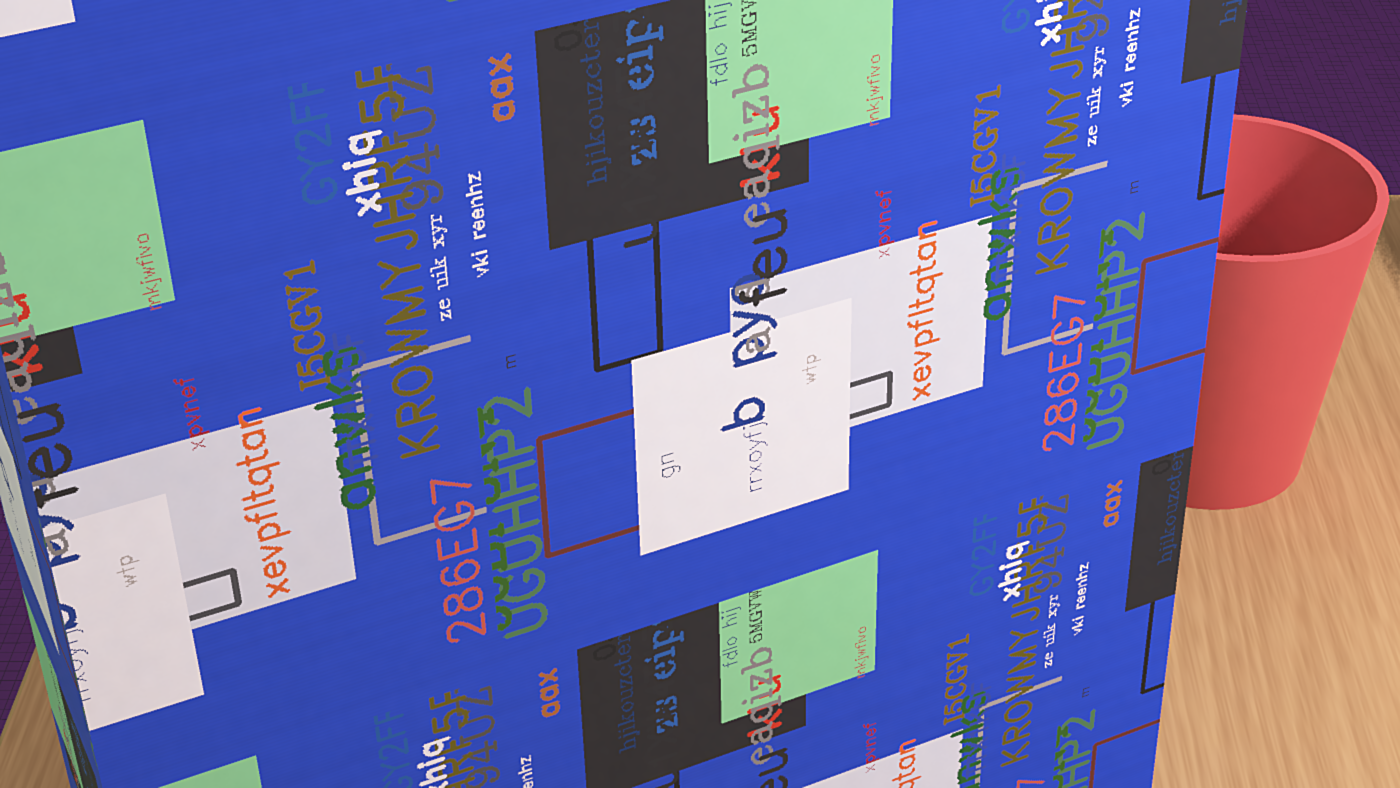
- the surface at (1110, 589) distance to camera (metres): 0.409
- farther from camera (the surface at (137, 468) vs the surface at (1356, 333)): surface at (1356, 333)
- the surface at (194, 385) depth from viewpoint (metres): 0.303
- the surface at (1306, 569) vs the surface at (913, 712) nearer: surface at (913, 712)
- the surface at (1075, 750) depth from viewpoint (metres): 0.428
